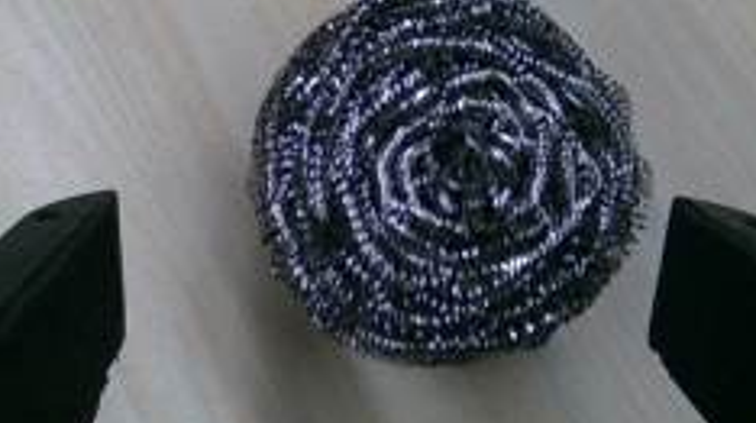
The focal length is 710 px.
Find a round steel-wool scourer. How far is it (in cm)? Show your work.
Pixel: (450, 172)
Edges: (306, 42), (575, 312)
Apparent span = sqrt((575 - 306)**2 + (312 - 42)**2) = 381 px
Actual span ~ 5.5 cm
Distance from the camera = focal length * actual span / apparent span = 710 * 5.5 / 381 = 10.2 cm
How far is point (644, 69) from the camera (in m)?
0.14
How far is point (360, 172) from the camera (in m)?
0.10
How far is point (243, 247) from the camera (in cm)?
13.6
